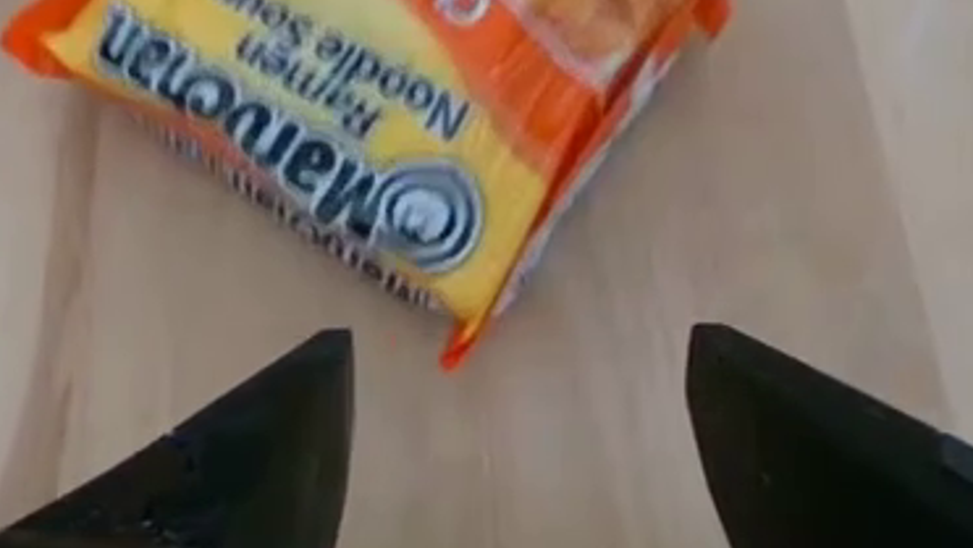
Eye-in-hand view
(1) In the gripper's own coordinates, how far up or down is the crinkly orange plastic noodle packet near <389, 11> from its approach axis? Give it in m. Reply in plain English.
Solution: In gripper coordinates, the vertical correction needed to align with the crinkly orange plastic noodle packet near <389, 11> is 0.033 m up.
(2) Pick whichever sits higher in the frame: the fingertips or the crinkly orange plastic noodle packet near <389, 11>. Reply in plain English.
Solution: The crinkly orange plastic noodle packet near <389, 11> is higher in the frame.
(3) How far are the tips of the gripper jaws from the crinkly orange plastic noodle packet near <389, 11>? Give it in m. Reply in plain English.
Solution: The crinkly orange plastic noodle packet near <389, 11> is 0.093 m away.
